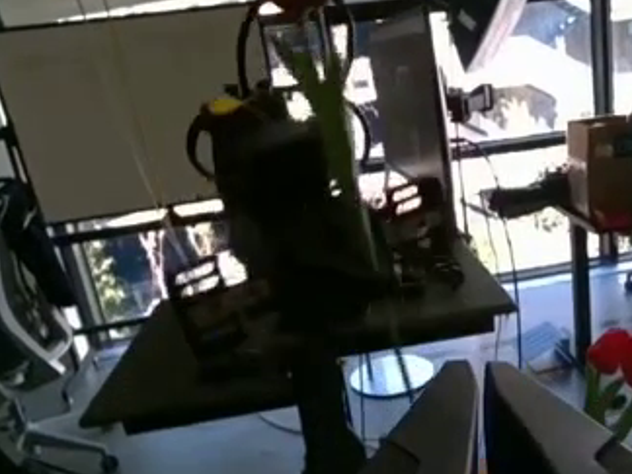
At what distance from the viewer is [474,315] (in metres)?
1.09

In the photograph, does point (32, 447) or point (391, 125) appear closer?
point (391, 125)

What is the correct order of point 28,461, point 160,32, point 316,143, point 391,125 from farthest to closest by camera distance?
point 160,32, point 391,125, point 28,461, point 316,143

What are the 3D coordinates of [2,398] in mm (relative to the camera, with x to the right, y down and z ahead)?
(-1159, 615, 2568)

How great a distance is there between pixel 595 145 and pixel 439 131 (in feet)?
4.75

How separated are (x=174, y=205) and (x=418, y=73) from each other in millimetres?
2457

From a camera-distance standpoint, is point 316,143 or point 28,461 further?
point 28,461

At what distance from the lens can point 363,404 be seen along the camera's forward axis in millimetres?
2824

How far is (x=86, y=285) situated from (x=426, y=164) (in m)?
2.86

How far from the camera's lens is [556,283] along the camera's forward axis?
11.580 feet

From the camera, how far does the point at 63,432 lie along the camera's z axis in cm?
290.8

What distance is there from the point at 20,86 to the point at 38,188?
475 millimetres

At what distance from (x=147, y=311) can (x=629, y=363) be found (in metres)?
3.38

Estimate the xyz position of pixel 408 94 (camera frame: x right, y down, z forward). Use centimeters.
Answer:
(17.8, -26.9, 120.5)

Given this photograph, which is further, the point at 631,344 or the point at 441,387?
the point at 631,344

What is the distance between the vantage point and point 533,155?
3.53m

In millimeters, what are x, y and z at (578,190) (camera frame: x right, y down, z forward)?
(1036, -190, 2385)

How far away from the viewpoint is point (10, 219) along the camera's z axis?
2599mm

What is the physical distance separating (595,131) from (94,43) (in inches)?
92.38

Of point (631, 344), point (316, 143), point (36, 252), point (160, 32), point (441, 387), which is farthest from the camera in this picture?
point (160, 32)

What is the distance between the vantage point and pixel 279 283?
376 mm

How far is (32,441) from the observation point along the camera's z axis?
9.270ft

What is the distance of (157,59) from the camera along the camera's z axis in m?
3.27
